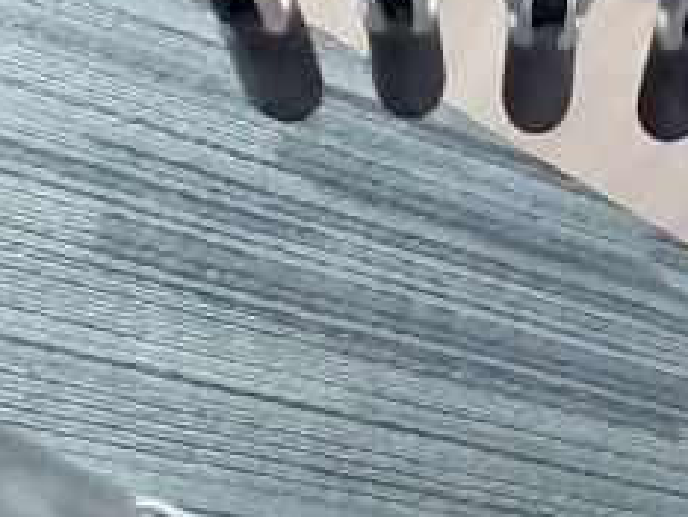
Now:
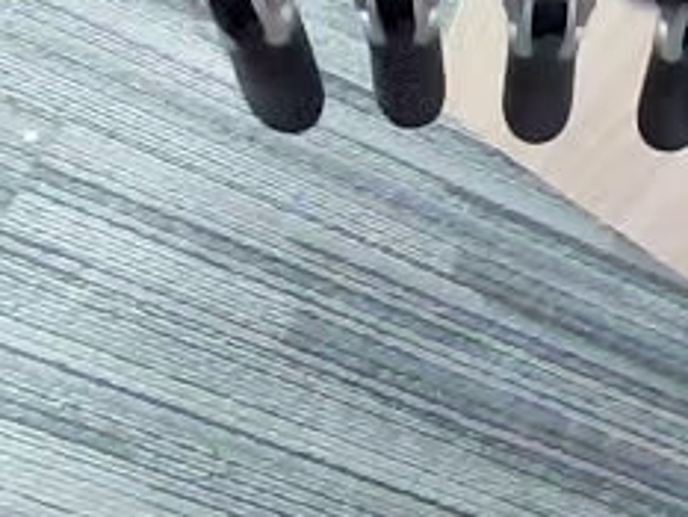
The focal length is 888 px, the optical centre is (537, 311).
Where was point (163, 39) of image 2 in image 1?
out of view
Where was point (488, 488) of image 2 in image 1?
[336, 380]
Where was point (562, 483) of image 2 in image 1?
[413, 366]
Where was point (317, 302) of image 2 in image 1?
[126, 204]
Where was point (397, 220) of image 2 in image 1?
[208, 107]
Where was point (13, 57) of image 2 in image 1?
out of view
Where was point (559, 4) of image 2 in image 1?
on the gripper
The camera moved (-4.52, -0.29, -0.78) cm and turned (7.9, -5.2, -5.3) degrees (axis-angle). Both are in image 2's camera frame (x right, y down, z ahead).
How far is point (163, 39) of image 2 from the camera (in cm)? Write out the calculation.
Same point in image 1: out of view, so can't triangulate
Estimated depth ≈ 52.7 cm
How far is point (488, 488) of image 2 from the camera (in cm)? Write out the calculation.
Same point in image 1: (336, 380)
Lens distortion: small
With the camera's turn undone = (336, 380) rotated by (-7.9, 5.2, 5.3) degrees = (405, 488)
Shift in x = 405 − 488 = -83 px
Pixels from centre = 405 − 537 = -132 px
Depth = (focal length × move right − pixels from centre × move ahead) / shift = (888 × (-4.52) − (-132) × (-0.78)) / (-83) = (-4013.76 − 102.96) / (-83) = -4116.72 / (-83) = 49.6 cm
